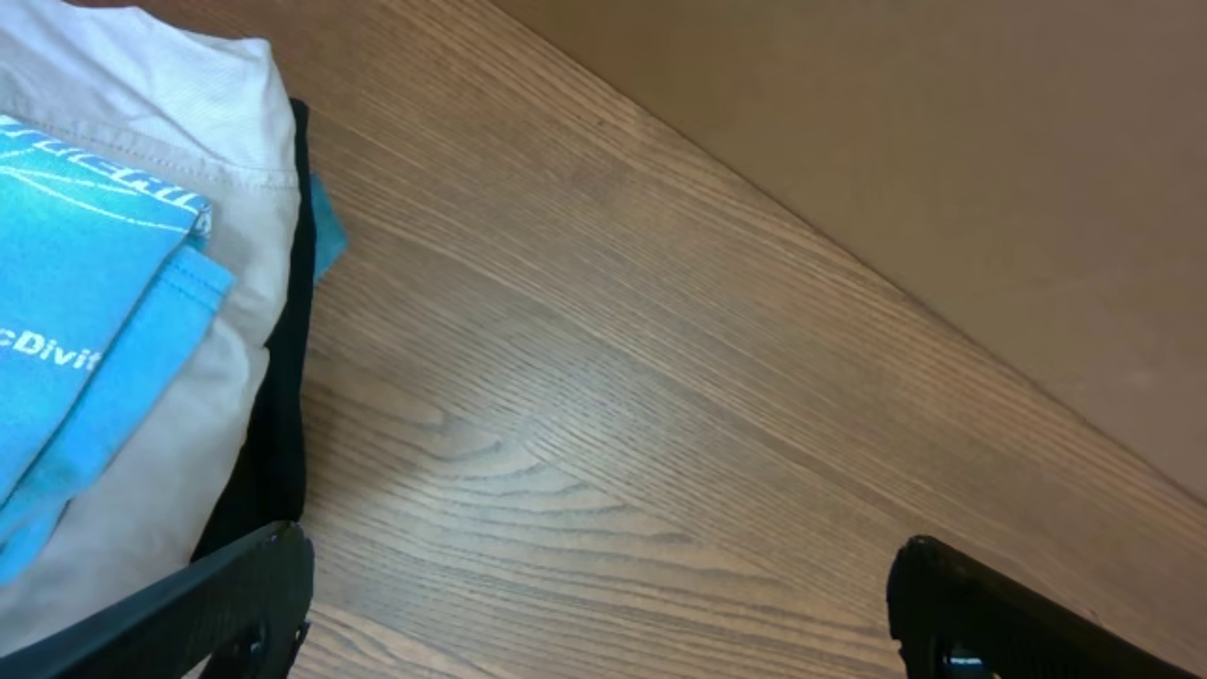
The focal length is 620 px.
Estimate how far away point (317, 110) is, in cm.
36.3
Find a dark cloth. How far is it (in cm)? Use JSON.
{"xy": [261, 498], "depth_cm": 28.2}
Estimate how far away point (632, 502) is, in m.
0.41
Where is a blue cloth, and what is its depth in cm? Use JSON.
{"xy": [161, 336], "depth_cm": 21.1}
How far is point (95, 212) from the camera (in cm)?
19.1
